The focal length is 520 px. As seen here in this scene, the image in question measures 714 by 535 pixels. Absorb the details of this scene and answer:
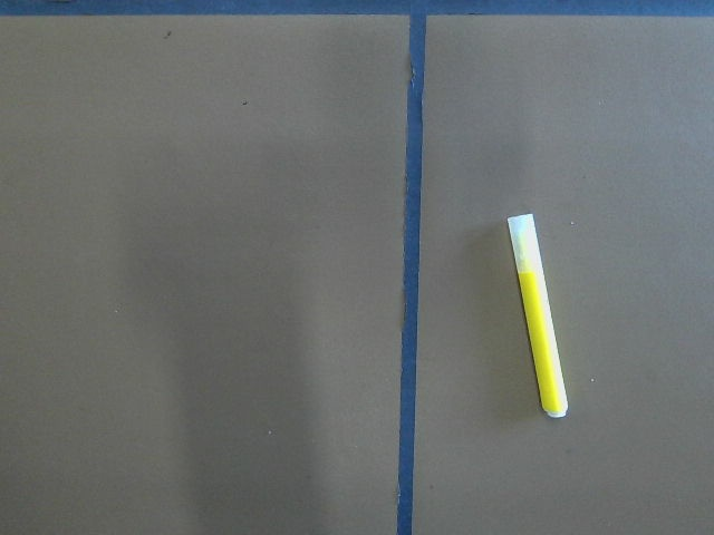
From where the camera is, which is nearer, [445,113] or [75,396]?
[445,113]

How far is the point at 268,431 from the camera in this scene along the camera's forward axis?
13.78 inches

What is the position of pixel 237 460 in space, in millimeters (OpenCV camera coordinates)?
(-83, 133, 352)

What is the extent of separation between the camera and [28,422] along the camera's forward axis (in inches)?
14.00

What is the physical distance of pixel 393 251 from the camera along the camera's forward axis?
0.337 meters

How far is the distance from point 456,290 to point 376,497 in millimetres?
152

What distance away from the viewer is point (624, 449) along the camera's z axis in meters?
0.343

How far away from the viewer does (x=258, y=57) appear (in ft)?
1.081

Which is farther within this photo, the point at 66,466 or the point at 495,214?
the point at 66,466

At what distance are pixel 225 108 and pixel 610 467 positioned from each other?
0.347 meters

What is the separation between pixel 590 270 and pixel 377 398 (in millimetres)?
163

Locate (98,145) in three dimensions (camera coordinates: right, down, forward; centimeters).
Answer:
(-17.0, -7.9, 33.8)

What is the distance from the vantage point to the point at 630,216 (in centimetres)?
33.0

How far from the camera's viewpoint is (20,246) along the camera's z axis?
0.345 m

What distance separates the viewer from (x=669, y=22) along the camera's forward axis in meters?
0.319

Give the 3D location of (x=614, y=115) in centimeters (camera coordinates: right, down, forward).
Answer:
(16.1, -9.5, 32.5)

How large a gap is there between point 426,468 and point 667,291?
0.196 meters

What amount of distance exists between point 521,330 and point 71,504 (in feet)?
1.090

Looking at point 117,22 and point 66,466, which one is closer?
point 117,22

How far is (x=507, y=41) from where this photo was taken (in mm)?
323

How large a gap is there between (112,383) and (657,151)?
1.277 ft
